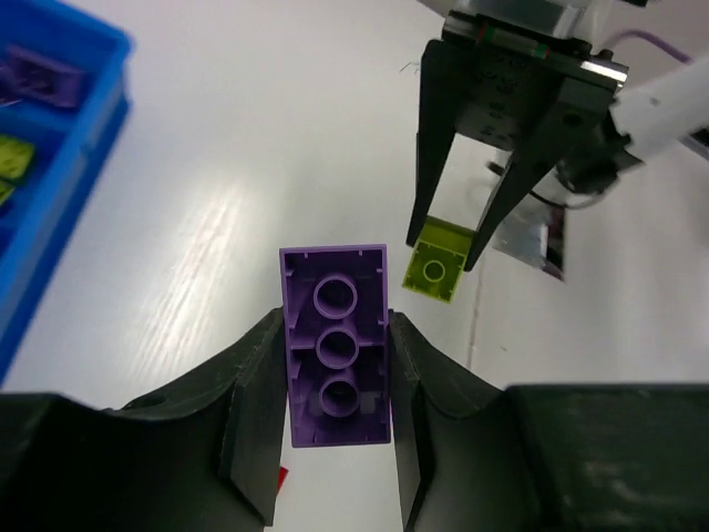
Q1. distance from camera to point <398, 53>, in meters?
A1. 0.579 m.

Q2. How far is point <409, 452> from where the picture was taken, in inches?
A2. 3.4 in.

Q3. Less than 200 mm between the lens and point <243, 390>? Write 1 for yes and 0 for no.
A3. 1

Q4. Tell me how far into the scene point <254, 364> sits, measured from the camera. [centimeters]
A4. 9.6 cm.

